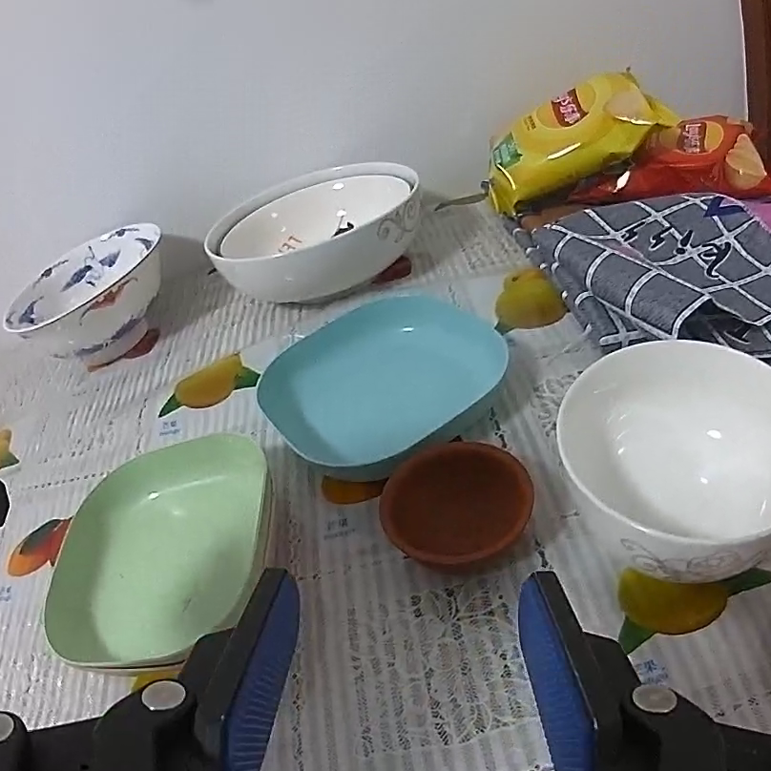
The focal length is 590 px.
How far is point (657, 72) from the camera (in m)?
0.518
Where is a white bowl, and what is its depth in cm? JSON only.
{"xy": [691, 451], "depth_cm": 27.2}
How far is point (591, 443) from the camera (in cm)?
25.8
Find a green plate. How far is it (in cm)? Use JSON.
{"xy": [160, 554], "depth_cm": 31.0}
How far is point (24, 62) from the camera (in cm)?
41.5
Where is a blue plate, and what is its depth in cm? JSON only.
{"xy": [399, 374], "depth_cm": 38.1}
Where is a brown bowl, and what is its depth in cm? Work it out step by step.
Position in the image: (457, 503)
Endpoints: (380, 505), (532, 505)
Size in the image = 532 - 380 = 152 px
True size ≈ 7.1 cm
Distance = focal length × true size / size in the image = 590 × 7.1 / 152 = 27.6 cm
